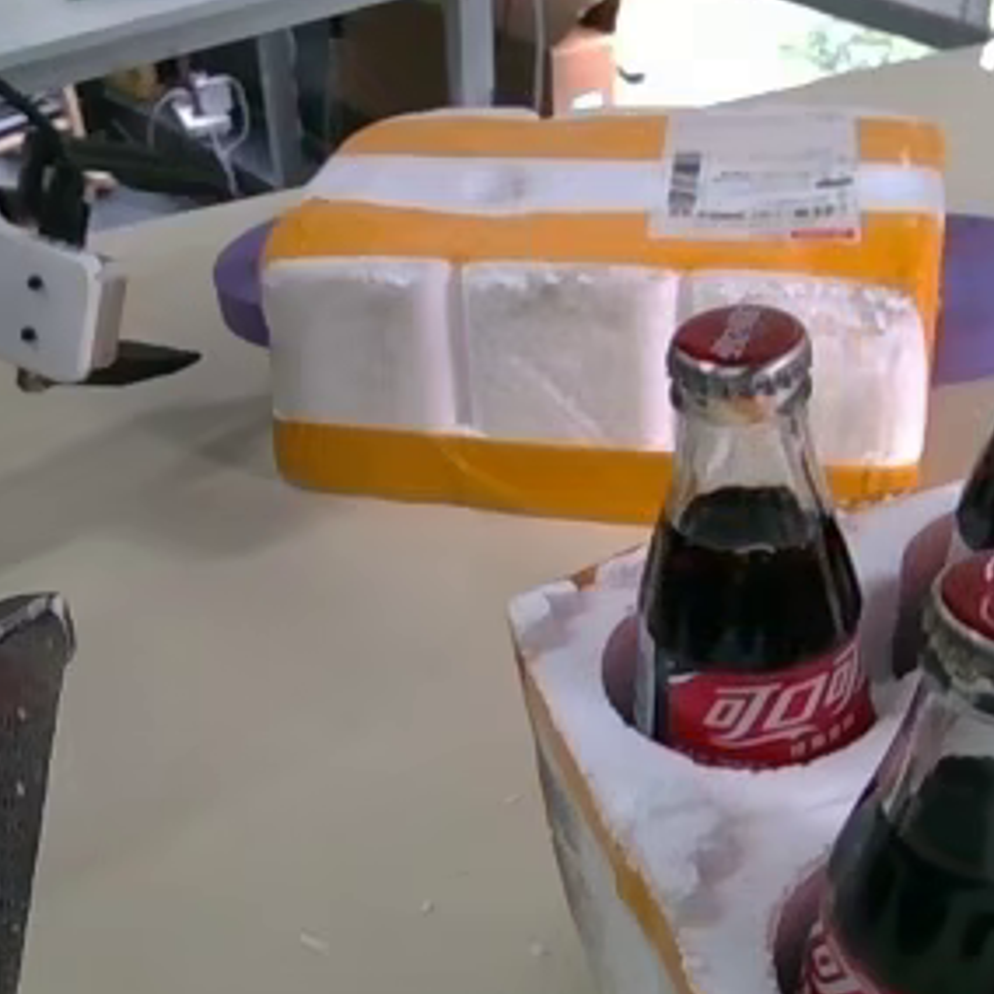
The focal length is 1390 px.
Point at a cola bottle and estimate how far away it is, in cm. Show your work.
Position in the image: (750, 659)
Opposite edges: (754, 306), (754, 768)
Size in pixels = 768 - 306 = 462 px
True size ~ 10.0 cm
Depth = focal length * true size / size in pixels = 1390 * 10.0 / 462 = 30.1 cm
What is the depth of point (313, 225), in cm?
53.6
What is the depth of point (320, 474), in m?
0.561
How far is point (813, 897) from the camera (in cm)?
27.0
